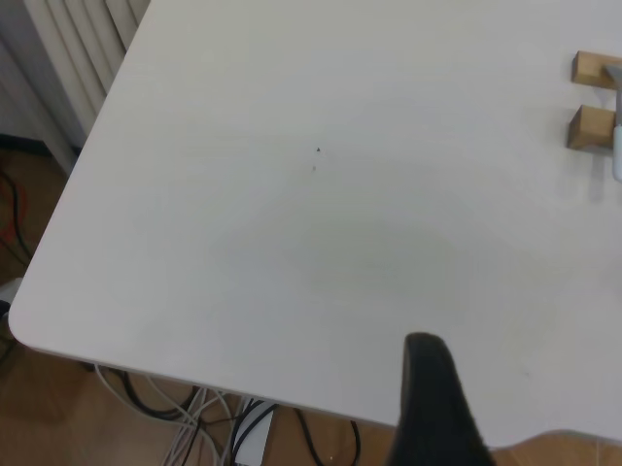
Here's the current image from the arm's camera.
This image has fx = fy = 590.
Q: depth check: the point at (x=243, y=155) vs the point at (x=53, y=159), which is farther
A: I'd go with the point at (x=53, y=159).
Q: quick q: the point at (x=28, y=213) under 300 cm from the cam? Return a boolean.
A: True
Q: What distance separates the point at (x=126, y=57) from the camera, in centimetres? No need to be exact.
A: Roughly 61 cm from the viewpoint.
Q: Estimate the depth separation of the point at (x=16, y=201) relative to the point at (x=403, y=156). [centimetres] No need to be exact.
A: That's about 124 cm.
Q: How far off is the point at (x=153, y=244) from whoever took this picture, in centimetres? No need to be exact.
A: Approximately 52 cm.
